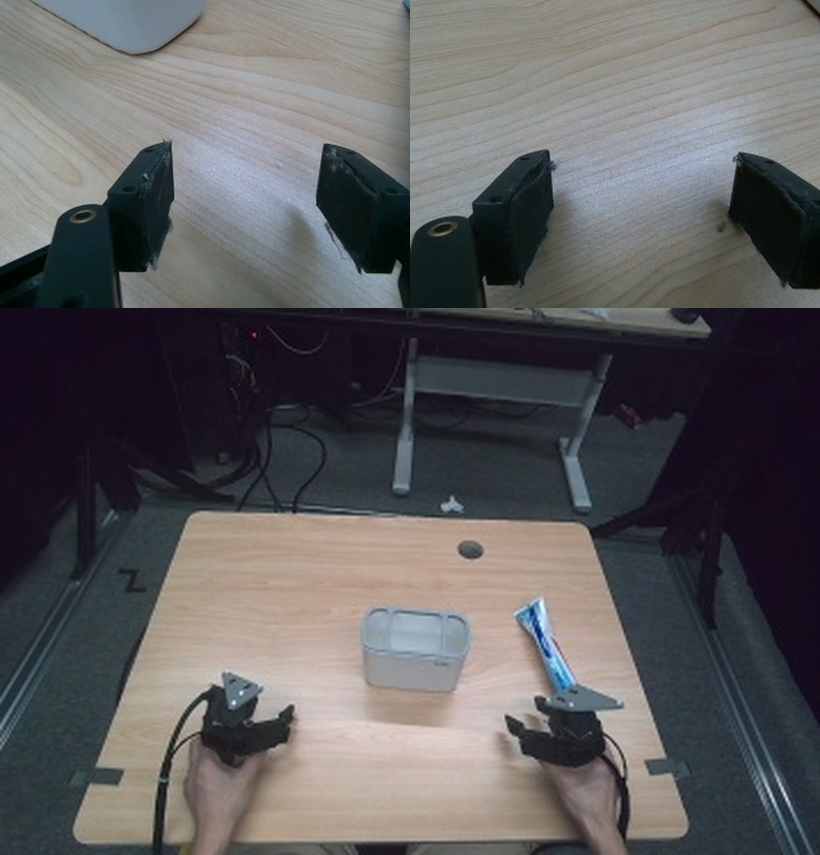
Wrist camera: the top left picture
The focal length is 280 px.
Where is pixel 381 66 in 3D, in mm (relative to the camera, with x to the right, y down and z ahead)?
(105, -52, 158)

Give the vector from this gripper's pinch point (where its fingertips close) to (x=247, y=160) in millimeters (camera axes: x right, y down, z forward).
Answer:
(4, -3, 20)

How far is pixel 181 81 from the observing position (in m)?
0.162

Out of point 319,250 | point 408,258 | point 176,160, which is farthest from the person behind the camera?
point 176,160

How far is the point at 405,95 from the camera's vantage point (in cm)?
14.5

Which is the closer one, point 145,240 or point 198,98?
point 145,240

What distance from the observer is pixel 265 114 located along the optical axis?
0.145 m

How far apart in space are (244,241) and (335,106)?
0.087m

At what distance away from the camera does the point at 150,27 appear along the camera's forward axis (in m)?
0.160

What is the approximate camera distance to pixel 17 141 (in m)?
0.148

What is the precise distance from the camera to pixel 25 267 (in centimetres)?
6.4

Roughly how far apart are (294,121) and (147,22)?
97 mm

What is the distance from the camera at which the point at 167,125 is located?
14.6cm

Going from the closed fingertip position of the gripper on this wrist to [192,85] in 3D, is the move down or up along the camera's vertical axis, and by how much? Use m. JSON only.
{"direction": "up", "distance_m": 0.045}

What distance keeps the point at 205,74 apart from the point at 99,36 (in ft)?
0.238

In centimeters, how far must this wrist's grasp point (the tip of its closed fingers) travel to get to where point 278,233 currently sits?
3.0

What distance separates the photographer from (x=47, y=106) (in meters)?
0.159

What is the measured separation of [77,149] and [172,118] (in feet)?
0.162

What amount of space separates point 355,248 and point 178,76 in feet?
0.419

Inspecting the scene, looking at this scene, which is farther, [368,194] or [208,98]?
[208,98]

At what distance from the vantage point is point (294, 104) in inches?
5.79

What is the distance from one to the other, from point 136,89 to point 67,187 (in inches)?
2.54

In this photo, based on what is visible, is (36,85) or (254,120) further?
(36,85)

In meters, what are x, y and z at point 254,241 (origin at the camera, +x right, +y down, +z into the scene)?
(0.020, 0.036, 0.112)

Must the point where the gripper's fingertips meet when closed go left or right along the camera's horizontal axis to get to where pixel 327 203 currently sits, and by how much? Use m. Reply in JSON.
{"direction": "right", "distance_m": 0.024}

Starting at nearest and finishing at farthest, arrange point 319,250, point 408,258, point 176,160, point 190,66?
point 408,258
point 319,250
point 176,160
point 190,66

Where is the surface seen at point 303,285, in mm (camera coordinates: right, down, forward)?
(37, 50, 103)
